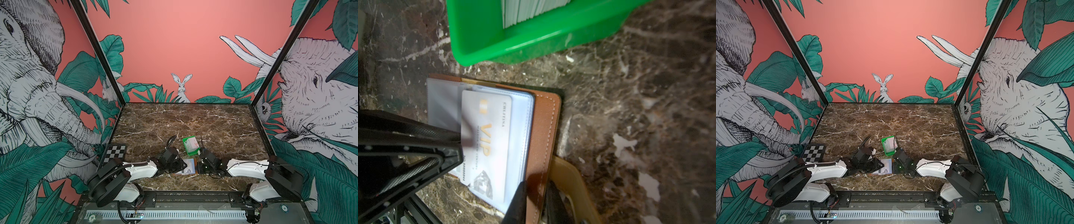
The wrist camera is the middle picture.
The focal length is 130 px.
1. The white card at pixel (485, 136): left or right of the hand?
Left
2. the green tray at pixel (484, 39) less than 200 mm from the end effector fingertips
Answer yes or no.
Yes
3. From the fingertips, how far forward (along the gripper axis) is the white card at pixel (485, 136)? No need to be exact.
3 cm
